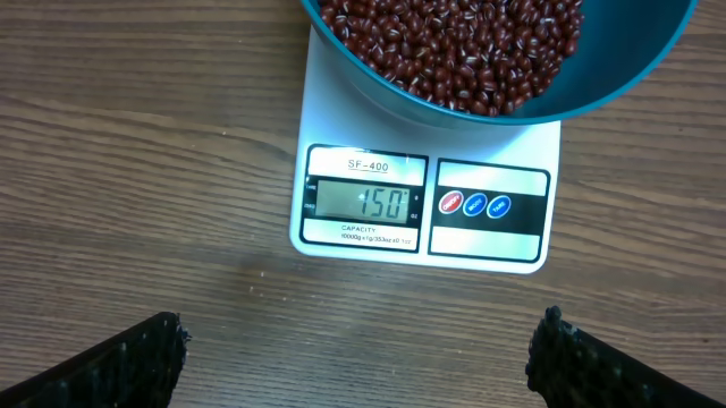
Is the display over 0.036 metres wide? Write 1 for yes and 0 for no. 0
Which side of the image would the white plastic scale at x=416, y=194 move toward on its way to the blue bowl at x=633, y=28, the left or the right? Right.
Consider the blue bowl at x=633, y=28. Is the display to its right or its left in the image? Left.
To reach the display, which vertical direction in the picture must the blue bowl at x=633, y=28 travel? Down.
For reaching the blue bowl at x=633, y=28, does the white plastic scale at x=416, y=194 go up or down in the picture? Up.
